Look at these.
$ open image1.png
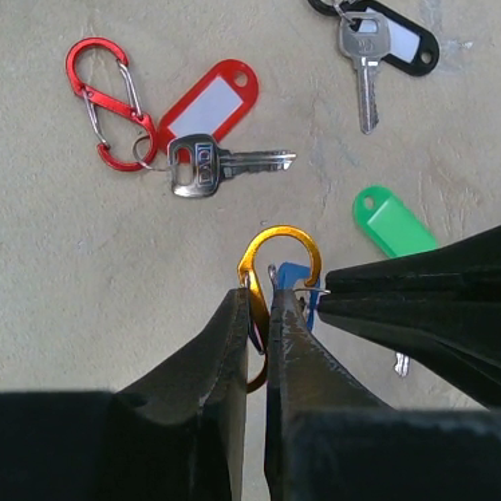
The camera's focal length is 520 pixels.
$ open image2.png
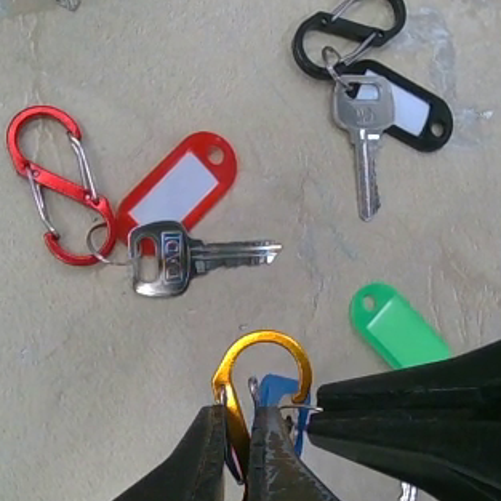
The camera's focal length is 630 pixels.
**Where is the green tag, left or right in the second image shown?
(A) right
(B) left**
(A)

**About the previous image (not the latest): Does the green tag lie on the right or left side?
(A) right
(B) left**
(A)

